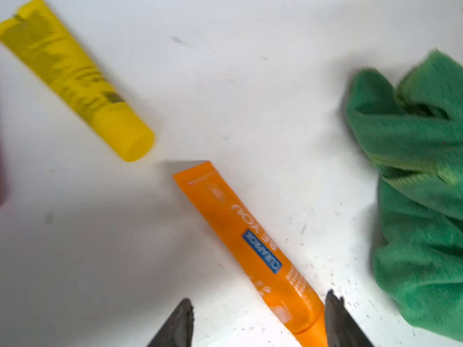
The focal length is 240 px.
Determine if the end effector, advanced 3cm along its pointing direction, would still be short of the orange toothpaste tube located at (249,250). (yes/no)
Yes.
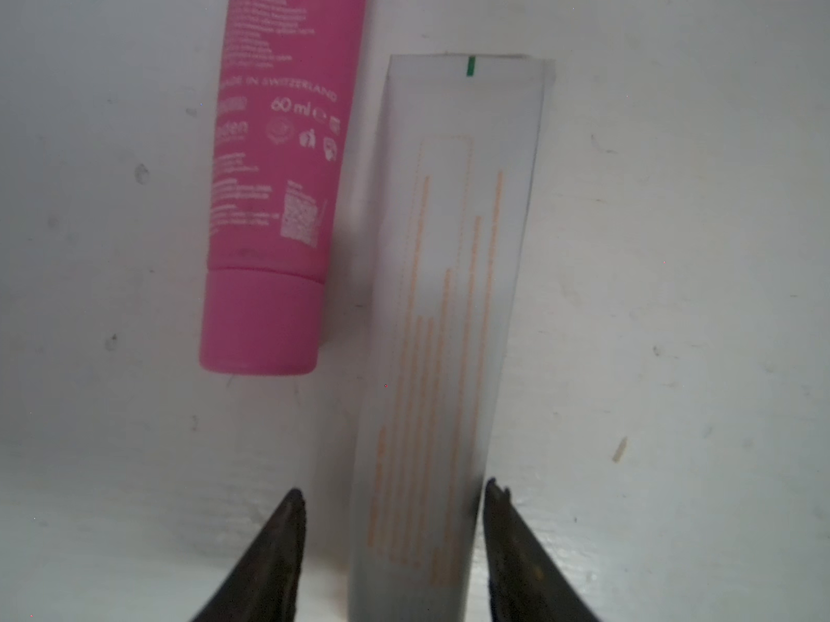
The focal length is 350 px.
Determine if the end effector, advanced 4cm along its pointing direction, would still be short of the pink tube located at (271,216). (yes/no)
No.
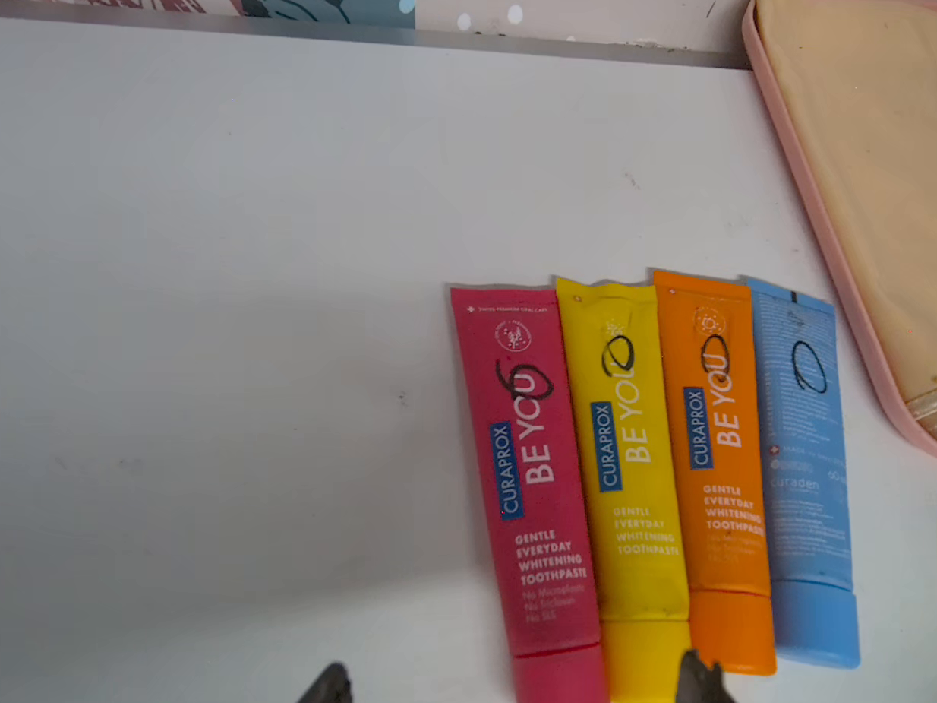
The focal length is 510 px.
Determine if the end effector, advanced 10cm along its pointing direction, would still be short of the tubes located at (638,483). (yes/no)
No.
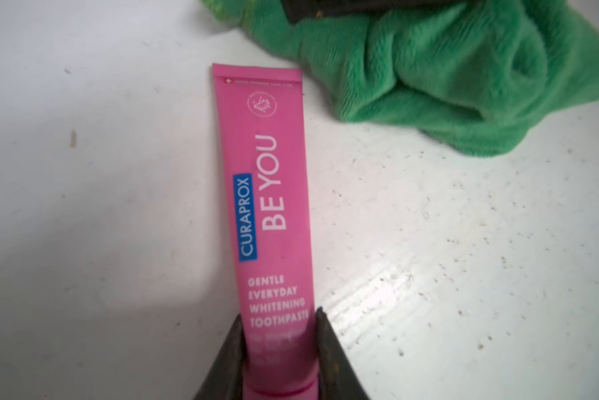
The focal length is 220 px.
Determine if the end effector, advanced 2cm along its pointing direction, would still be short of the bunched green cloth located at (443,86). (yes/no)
Yes.
